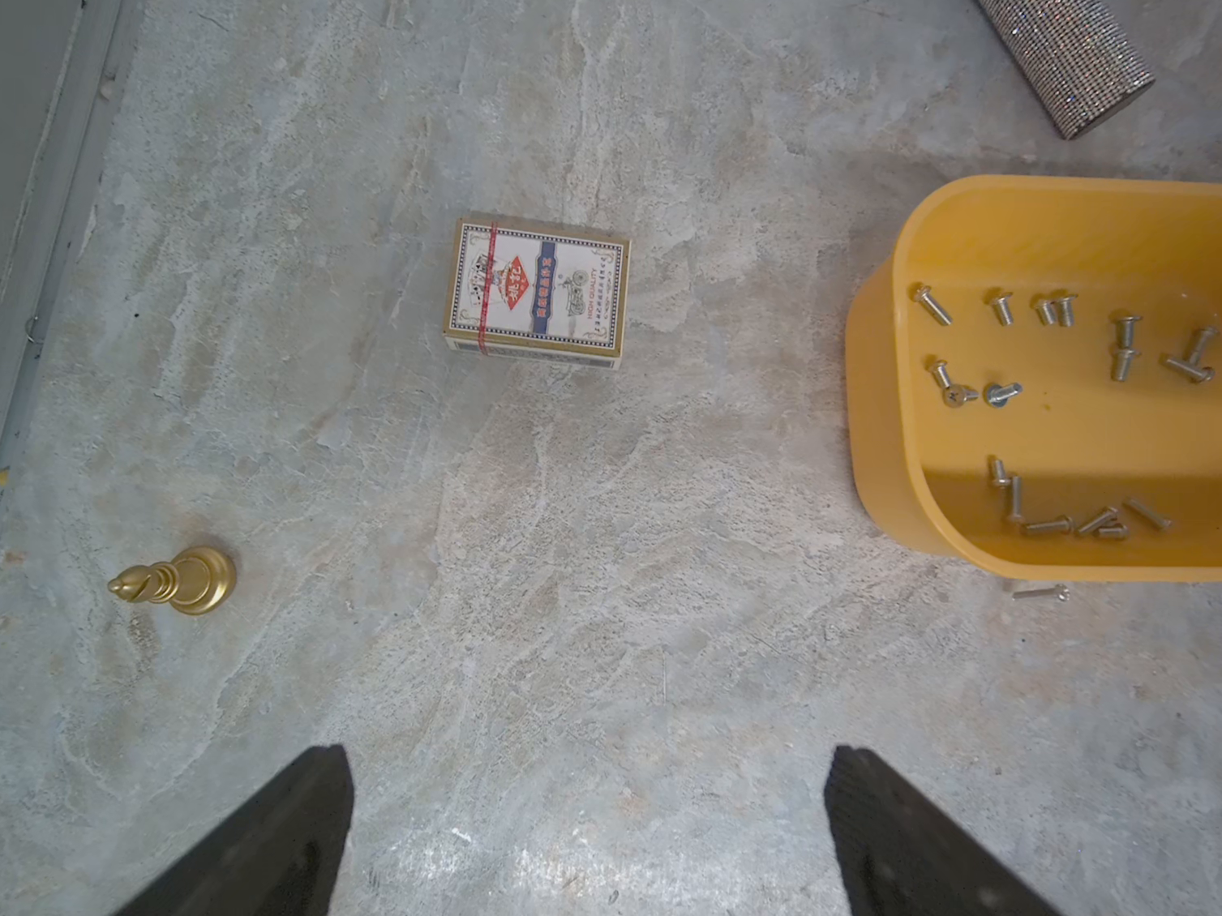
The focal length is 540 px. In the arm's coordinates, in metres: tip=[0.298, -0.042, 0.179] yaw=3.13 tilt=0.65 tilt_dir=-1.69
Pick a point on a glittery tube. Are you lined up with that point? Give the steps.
Glittery tube: at (1074, 54)
Where the gripper would land, going straight down: (565, 637)
Gap right in the image ≈ 0.267 m
Gap up in the image ≈ 0.278 m
Image right, in the arm's axes = (cos(yaw), sin(yaw)) = (cos(3.13), sin(3.13)) = (-1.000, 0.012)
Image up, in the arm's axes = (-sin(yaw), cos(yaw)) = (-0.012, -1.000)
Move = gap right × image right + gap up × image up = 0.267 × (-1.000, 0.012) + 0.278 × (-0.012, -1.000) = (-0.270, -0.275) m
Target = tip + move = (0.298, -0.042) + (-0.270, -0.275) = (0.028, -0.317) m
Distance to move = √((-0.270)² + (-0.275)²) = 0.385 m
Lined up (within 0.02 m)? 0.385 ≥ 0.02, so no
